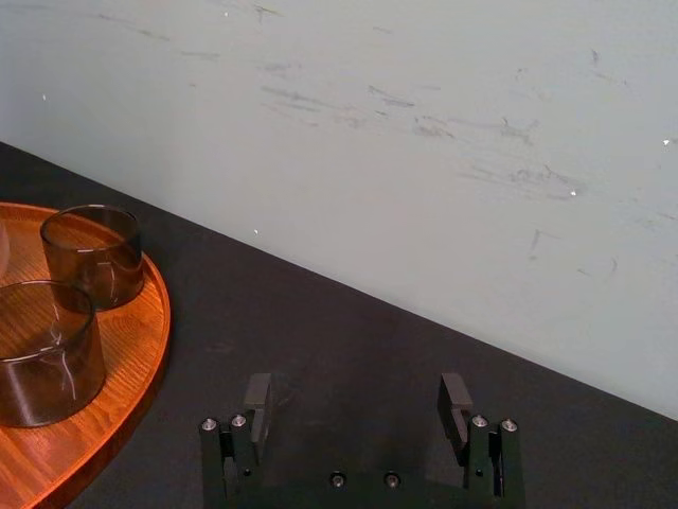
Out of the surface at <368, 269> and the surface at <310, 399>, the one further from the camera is the surface at <368, 269>.
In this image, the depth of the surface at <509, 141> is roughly 31.9 cm.
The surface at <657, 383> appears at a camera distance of 35.7 cm.
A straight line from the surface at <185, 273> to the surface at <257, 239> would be 9.0 cm long.
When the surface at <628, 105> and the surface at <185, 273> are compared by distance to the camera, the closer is the surface at <628, 105>.
